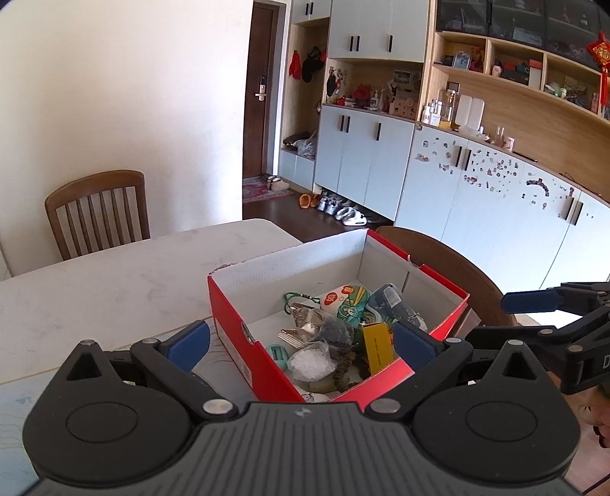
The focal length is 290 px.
Let me know the depth of the white table at (114, 282).
A. 45 centimeters
B. 92 centimeters
A
Assess if point (146, 356) is at a larger distance from the camera than the yellow carton at (377, 347).
A. No
B. Yes
A
Find the distance between the red box at (244, 350) and the camera.
A. 8 centimeters
B. 15 centimeters
C. 29 centimeters
C
